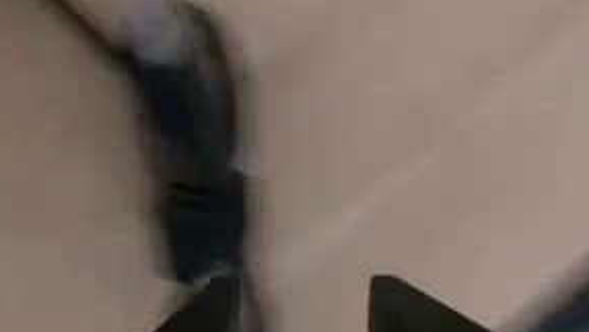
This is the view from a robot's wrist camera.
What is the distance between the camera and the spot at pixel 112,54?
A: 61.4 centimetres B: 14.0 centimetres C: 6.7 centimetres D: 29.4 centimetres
B

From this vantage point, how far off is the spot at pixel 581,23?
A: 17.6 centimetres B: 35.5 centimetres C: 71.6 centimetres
A

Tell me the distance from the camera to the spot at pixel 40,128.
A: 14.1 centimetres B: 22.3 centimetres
A

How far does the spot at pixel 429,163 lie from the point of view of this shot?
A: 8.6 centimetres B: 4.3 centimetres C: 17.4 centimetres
C

